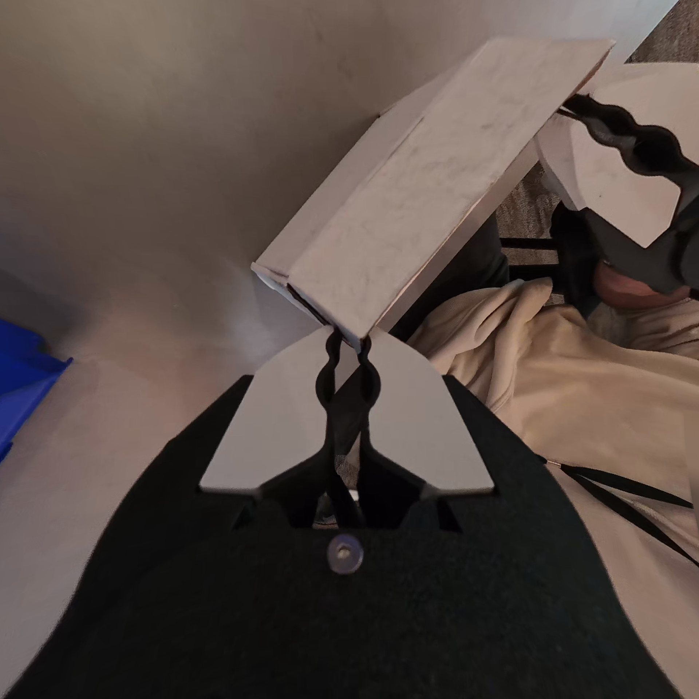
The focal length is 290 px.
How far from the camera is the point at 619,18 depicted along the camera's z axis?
298mm

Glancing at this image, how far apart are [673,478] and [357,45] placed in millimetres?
493

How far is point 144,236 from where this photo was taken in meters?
0.184

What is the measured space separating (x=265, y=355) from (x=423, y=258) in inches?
7.06

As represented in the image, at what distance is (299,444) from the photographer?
0.236 feet

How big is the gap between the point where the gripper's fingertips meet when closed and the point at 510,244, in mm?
887

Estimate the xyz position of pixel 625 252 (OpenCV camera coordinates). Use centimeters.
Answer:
(14.9, -5.2, 15.8)

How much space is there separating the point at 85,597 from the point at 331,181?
199mm

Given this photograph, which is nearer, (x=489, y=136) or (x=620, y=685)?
(x=620, y=685)

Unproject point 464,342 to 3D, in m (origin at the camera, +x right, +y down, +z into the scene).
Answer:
(0.146, -0.009, 0.373)

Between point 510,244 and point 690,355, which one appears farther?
point 510,244

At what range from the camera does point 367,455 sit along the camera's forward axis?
0.070m

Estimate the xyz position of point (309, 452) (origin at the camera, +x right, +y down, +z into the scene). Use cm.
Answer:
(-0.9, 2.4, 7.0)

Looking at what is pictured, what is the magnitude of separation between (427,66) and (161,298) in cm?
26.5

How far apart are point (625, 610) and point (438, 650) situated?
405 mm

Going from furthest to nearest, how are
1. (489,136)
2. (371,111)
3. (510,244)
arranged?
(510,244)
(371,111)
(489,136)

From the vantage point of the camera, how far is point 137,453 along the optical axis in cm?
23.1

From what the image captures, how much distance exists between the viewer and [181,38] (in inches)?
6.33

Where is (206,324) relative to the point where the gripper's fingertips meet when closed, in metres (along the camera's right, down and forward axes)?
(-0.106, -0.009, 0.078)

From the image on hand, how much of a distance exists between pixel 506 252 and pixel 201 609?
1.561 metres

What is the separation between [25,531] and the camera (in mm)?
213

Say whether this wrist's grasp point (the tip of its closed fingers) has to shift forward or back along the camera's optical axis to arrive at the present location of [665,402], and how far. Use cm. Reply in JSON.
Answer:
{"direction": "forward", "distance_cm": 20.2}

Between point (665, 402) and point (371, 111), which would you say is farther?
point (665, 402)

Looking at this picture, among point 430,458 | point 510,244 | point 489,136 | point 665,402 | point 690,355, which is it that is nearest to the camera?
point 430,458

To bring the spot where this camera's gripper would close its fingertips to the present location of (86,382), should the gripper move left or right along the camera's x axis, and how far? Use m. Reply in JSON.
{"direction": "left", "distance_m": 0.176}

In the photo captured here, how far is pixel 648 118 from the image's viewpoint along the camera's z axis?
5.24 inches

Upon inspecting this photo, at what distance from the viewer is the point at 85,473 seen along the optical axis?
0.218m
